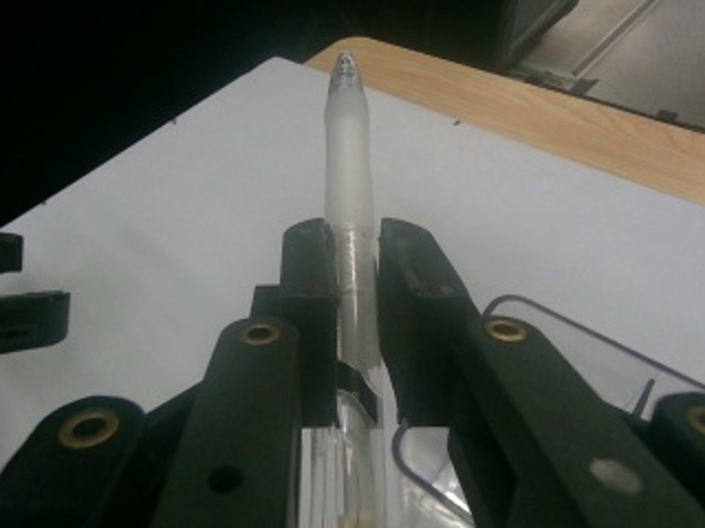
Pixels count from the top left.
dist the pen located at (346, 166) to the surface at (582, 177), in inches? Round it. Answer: 10
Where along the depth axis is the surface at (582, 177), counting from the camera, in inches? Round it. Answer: 13
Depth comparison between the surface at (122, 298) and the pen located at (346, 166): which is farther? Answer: surface at (122, 298)
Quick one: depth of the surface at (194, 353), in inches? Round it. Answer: 10
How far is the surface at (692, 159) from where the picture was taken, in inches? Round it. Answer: 14
